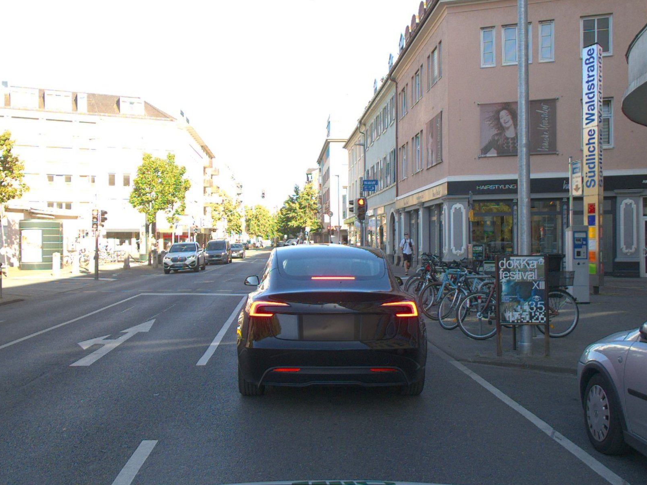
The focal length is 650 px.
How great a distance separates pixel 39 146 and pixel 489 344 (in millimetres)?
77561

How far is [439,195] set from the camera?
28.9 meters

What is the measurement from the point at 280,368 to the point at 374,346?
82 centimetres

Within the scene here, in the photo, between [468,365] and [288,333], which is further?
[468,365]

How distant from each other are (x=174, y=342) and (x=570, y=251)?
31.2 feet

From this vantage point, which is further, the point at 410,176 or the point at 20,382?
the point at 410,176

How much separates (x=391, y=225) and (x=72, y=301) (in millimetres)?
27861

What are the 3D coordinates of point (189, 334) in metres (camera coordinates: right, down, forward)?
(-2.16, 1.42, 10.49)

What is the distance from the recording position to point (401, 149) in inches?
1526

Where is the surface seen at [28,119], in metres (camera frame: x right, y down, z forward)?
(-35.00, -13.89, 76.66)

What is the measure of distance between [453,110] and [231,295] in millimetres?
14078

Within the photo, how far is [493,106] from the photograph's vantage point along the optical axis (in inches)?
1063

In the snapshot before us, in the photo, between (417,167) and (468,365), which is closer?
(468,365)

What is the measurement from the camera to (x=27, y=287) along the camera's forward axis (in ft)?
77.0

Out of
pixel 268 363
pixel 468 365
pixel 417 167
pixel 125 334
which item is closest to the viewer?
pixel 268 363

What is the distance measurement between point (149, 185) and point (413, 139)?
60.0ft

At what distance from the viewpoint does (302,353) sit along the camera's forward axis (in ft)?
18.8

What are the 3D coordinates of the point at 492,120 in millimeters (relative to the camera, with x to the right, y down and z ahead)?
(6950, -4783, 26983)

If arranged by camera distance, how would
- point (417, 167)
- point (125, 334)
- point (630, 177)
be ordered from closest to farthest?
point (125, 334), point (630, 177), point (417, 167)

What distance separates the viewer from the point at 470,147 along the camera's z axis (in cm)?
2729

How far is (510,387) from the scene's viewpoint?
685 centimetres

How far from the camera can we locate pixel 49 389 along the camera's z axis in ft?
22.0

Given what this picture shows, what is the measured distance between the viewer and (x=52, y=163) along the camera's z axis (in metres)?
77.8
